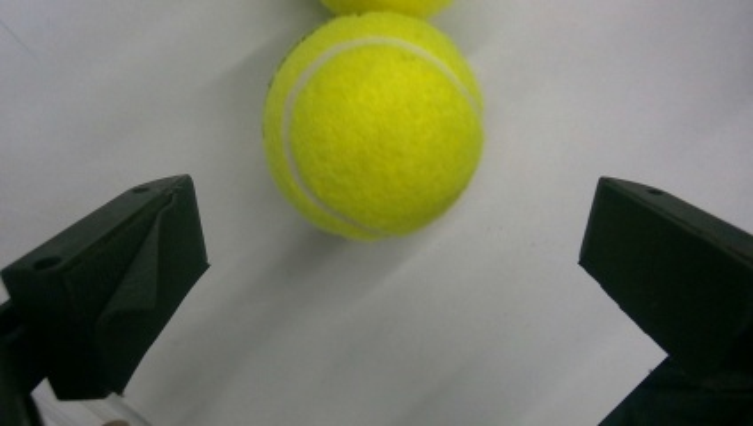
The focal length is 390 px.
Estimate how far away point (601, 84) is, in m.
0.174
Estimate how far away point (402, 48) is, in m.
0.094
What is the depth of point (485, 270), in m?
0.172
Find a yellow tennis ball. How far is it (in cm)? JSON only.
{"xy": [375, 125], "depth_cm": 9.3}
